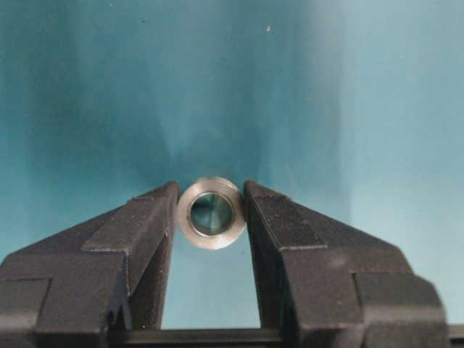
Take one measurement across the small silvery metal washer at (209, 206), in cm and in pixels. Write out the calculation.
Actual size ≈ 2.2 cm
Endpoints: (206, 178), (214, 248)
Size in the image = √((214 - 206)² + (248 - 178)²) = 70 px
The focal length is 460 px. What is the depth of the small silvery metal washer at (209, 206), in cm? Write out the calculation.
Depth = focal length × actual size / size in the image = 460 × 2.2 / 70 = 14.5 cm
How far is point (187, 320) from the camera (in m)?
0.154
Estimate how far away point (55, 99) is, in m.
0.145
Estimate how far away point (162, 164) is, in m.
0.148
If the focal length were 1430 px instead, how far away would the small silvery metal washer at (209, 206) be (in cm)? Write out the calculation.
Depth = focal length × actual size / size in the image = 1430 × 2.2 / 70 = 44.9 cm
